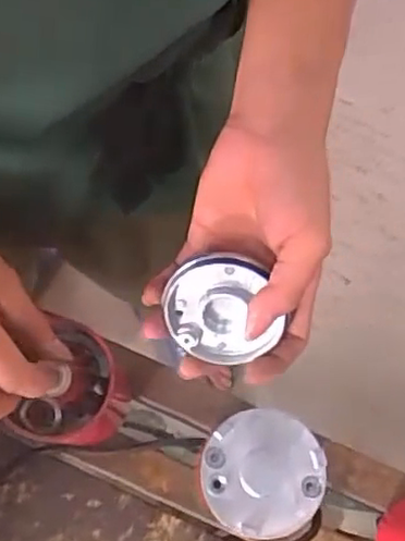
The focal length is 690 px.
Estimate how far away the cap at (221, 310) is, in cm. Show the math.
Edge pixels: (162, 316), (286, 316)
Actual size ≈ 7.5 cm
Size in the image = 286 − 162 = 124 px
Distance from the camera = focal length × actual size ÷ size in the image = 690 × 7.5 ÷ 124 = 41.7 cm
